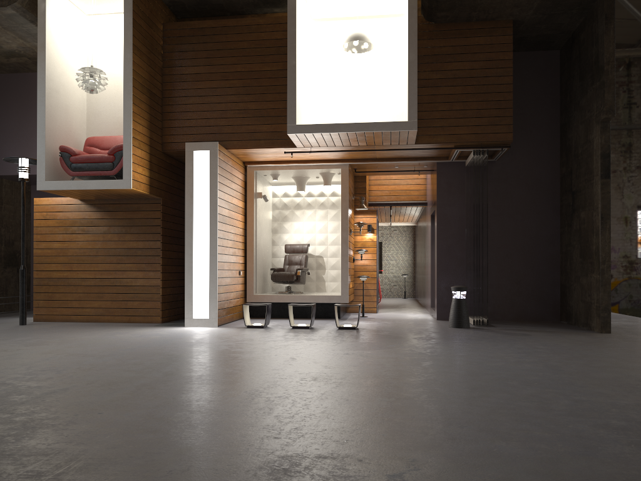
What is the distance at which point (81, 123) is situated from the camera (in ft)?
32.6

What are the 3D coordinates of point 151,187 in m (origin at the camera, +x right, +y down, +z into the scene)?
(-2.88, -1.37, 9.41)

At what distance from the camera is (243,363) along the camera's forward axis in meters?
5.56

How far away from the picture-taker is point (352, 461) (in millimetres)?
2691

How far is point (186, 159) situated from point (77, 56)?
285 centimetres

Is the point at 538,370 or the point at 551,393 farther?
the point at 538,370

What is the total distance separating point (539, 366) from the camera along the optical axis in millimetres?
5397

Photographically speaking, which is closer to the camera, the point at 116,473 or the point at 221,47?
the point at 116,473

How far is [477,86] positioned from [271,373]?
651 centimetres

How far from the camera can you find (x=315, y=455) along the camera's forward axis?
9.13ft

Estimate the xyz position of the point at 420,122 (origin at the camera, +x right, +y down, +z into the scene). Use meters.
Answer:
(1.68, -2.44, 9.30)

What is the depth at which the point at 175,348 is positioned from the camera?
21.8 ft

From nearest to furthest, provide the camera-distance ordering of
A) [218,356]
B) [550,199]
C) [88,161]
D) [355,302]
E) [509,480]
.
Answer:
1. [509,480]
2. [218,356]
3. [88,161]
4. [550,199]
5. [355,302]

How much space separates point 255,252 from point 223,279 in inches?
62.8

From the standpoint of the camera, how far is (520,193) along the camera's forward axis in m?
10.4

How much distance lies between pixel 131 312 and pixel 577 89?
28.3 ft

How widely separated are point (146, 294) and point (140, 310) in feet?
1.03

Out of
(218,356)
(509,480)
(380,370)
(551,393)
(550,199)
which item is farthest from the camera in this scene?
(550,199)

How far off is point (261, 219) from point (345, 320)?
2833 millimetres

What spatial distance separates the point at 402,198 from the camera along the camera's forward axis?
44.8 ft

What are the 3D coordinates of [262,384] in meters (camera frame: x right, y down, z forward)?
(-0.47, 0.95, 4.53)

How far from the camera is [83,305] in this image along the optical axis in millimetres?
10024

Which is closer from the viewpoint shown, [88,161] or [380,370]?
[380,370]
